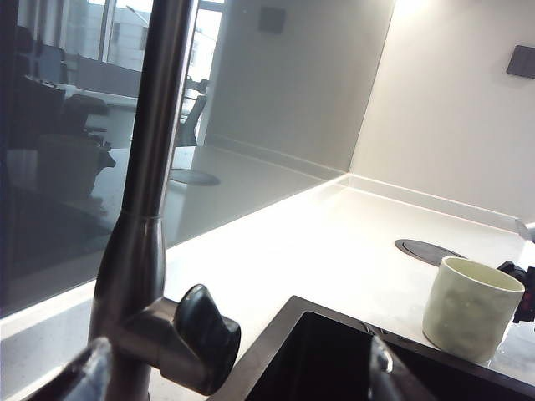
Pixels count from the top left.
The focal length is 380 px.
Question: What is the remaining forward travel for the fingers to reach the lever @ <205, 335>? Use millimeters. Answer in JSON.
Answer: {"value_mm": 61}

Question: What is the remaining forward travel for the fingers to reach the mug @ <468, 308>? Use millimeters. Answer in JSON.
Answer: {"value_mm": 245}

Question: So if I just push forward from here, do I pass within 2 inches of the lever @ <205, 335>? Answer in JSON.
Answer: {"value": false}

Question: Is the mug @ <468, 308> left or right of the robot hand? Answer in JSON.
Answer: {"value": "right"}

